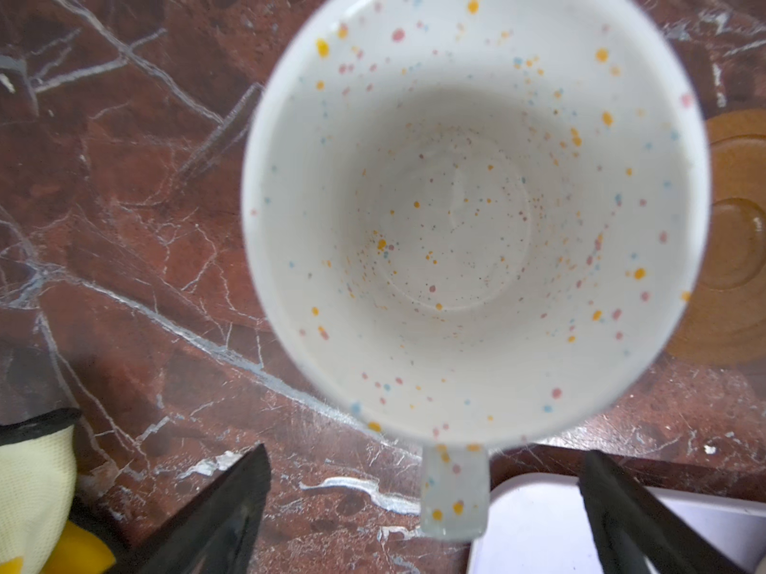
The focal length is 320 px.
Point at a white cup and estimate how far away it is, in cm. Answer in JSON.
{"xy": [478, 162], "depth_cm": 14.1}
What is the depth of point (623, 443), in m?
0.179
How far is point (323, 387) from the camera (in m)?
0.068
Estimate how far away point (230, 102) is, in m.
0.154
